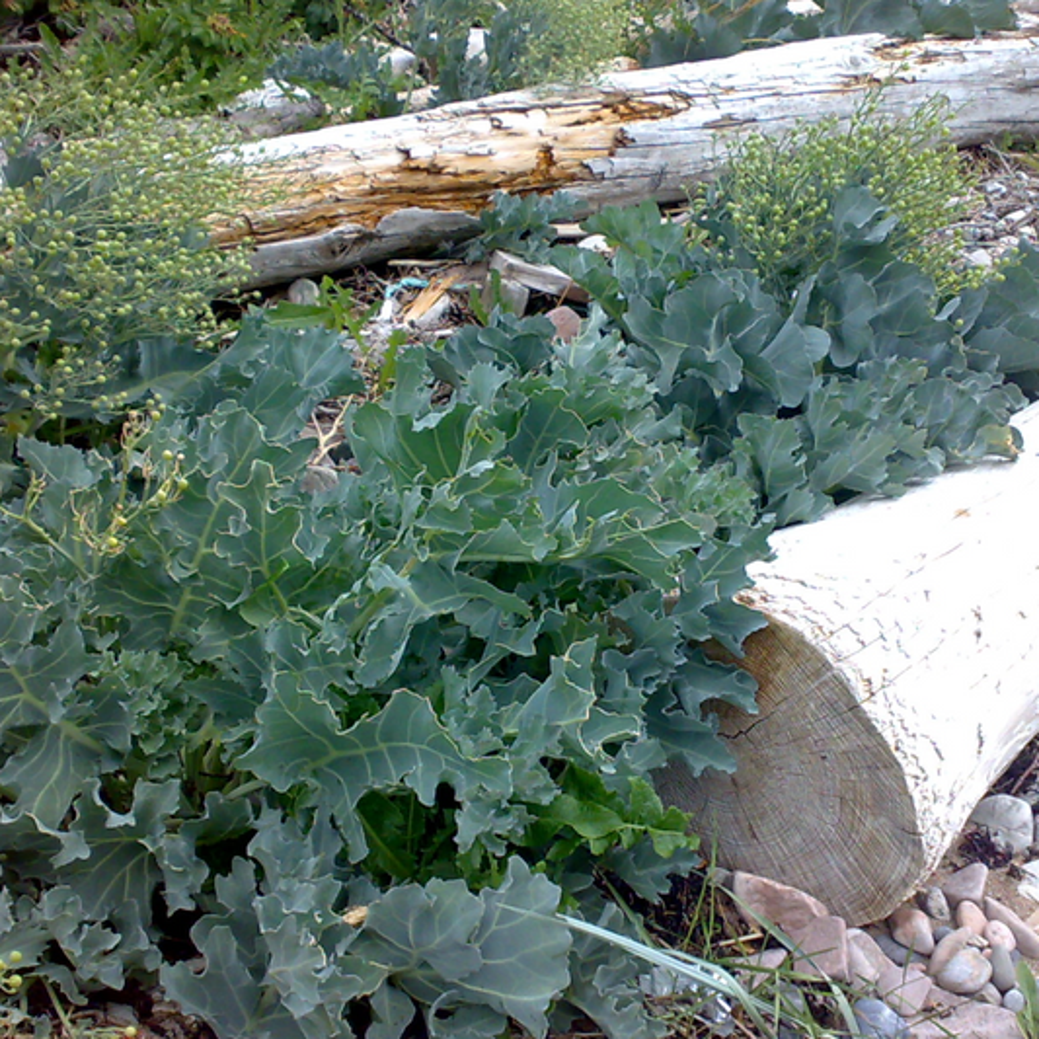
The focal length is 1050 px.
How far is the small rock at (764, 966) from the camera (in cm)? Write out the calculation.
Endpoints: (748, 989), (786, 950)
True size ≈ 10.4 cm
Size in the image = √((786 − 748)² + (989 − 950)²) = 54 px
Depth = focal length × true size ÷ size in the image = 1050 × 10.4 ÷ 54 = 202.2 cm
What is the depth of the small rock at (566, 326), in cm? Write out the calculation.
Endpoints: (553, 308), (570, 342)
True size ≈ 11.5 cm
Size in the image = √((570 − 553)² + (342 − 308)²) = 38 px
Depth = focal length × true size ÷ size in the image = 1050 × 11.5 ÷ 38 = 317.8 cm
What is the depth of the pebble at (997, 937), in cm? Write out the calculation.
Endpoints: (983, 935), (1013, 935)
True size ≈ 6.4 cm
Size in the image = 1013 − 983 = 30 px
Depth = focal length × true size ÷ size in the image = 1050 × 6.4 ÷ 30 = 224.0 cm
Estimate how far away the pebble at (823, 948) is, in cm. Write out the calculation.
Endpoints: (830, 915), (830, 978)
True size ≈ 12.1 cm
Size in the image = 978 − 915 = 63 px
Depth = focal length × true size ÷ size in the image = 1050 × 12.1 ÷ 63 = 201.7 cm
